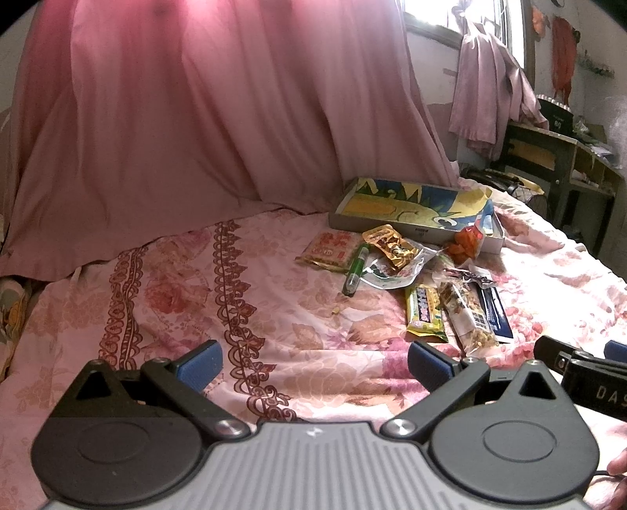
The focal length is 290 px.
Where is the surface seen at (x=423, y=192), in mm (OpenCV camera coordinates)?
(271, -206, 689)

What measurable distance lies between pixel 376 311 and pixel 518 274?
0.322m

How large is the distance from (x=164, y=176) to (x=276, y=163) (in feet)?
0.849

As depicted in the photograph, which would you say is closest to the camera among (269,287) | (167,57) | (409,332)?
(409,332)

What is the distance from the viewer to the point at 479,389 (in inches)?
3.07

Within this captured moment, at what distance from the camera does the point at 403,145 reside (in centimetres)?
67.8

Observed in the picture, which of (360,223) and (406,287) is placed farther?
(360,223)

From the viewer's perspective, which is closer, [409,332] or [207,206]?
[409,332]

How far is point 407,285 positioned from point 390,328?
7.0cm

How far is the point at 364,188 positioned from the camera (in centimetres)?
73.2

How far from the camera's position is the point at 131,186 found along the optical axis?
1.690 ft

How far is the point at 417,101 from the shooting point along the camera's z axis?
59.2 centimetres

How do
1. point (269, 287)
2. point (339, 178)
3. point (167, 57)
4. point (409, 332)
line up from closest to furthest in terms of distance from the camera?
point (409, 332) → point (269, 287) → point (167, 57) → point (339, 178)

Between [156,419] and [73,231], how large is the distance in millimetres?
594

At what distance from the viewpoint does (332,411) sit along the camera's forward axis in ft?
0.785

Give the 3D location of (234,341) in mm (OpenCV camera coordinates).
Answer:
(-92, 77, 312)

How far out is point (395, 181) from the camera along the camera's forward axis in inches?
28.32

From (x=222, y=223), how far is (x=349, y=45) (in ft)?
1.661

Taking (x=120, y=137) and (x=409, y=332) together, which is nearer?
(x=409, y=332)

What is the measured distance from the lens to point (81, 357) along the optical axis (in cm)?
25.1

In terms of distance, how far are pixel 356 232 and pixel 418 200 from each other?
0.788ft

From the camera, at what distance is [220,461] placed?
47 mm

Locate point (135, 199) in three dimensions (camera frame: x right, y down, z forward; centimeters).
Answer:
(-39.0, -15.8, 52.3)
